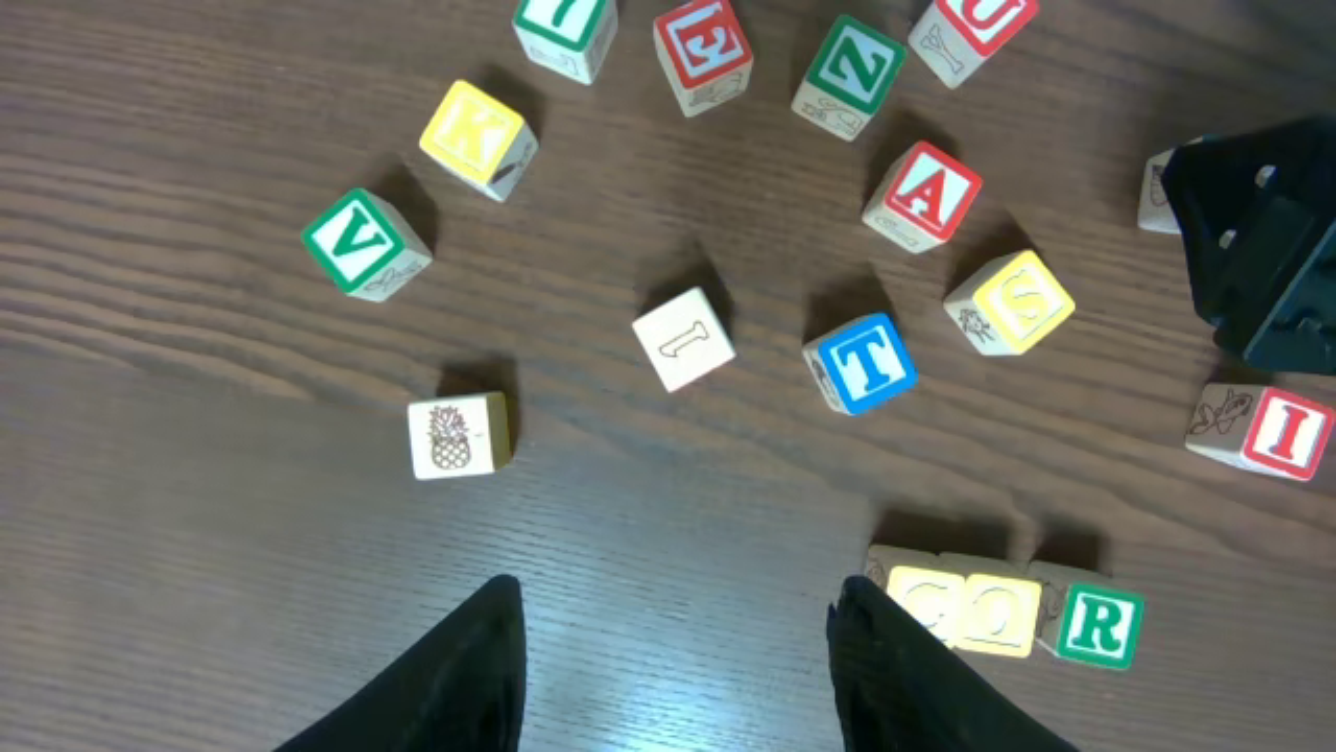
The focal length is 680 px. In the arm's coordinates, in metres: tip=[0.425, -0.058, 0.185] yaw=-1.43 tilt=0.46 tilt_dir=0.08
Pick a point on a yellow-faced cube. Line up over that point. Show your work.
Yellow-faced cube: at (1009, 306)
Where the gripper would land: (654, 459)
Gap right in the picture ≈ 0.134 m
Gap up in the picture ≈ 0.064 m
Picture right, in the arm's axes = (cos(yaw), sin(yaw)) = (cos(-1.43), sin(-1.43)) = (0.140, -0.990)
Picture up, in the arm's axes = (-sin(yaw), cos(yaw)) = (0.990, 0.140)
Move = gap right · picture right + gap up · picture up = 0.134 · (0.140, -0.990) + 0.064 · (0.990, 0.140) = (0.082, -0.124) m
Target = tip + move = (0.425, -0.058) + (0.082, -0.124) = (0.507, -0.182) m
Length of the move = √(0.082² + (-0.124)²) = 0.149 m
Lined up to begin with (within 0.02 m)? 0.149 ≥ 0.02, so no
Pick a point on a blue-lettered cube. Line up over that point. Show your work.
Blue-lettered cube: at (861, 364)
Where the gripper would land: (654, 459)
Gap right in the picture ≈ 0.077 m
Gap up in the picture ≈ 0.041 m
Picture right, in the arm's axes = (cos(yaw), sin(yaw)) = (cos(-1.43), sin(-1.43)) = (0.140, -0.990)
Picture up, in the arm's axes = (-sin(yaw), cos(yaw)) = (0.990, 0.140)
Move = gap right · picture right + gap up · picture up = 0.077 · (0.140, -0.990) + 0.041 · (0.990, 0.140) = (0.051, -0.070) m
Target = tip + move = (0.425, -0.058) + (0.051, -0.070) = (0.476, -0.128) m
Length of the move = √(0.051² + (-0.070)²) = 0.087 m
Lined up to begin with (within 0.02 m)? 0.087 ≥ 0.02, so no
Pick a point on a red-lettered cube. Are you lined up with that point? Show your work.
Red-lettered cube: at (929, 189)
Where the gripper would land: (654, 459)
Gap right in the picture ≈ 0.103 m
Gap up in the picture ≈ 0.108 m
Picture right, in the arm's axes = (cos(yaw), sin(yaw)) = (cos(-1.43), sin(-1.43)) = (0.140, -0.990)
Picture up, in the arm's axes = (-sin(yaw), cos(yaw)) = (0.990, 0.140)
Move = gap right · picture right + gap up · picture up = 0.103 · (0.140, -0.990) + 0.108 · (0.990, 0.140) = (0.121, -0.087) m
Target = tip + move = (0.425, -0.058) + (0.121, -0.087) = (0.546, -0.145) m
Length of the move = √(0.121² + (-0.087)²) = 0.149 m
Lined up (within 0.02 m)? 0.149 ≥ 0.02, so no
